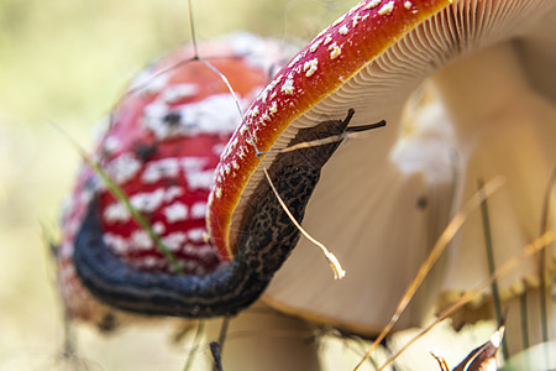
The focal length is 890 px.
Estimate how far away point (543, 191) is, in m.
0.207
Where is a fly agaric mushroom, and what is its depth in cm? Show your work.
Position in the image: (163, 163)
Opposite edges: (77, 317), (237, 35)
Size in the image = sqrt((237 - 77)^2 + (317 - 35)^2) = 324 px
True size ≈ 8.5 cm
Depth = focal length * true size / size in the image = 890 * 8.5 / 324 = 23.3 cm
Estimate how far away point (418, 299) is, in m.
0.234
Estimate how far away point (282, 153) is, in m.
0.172
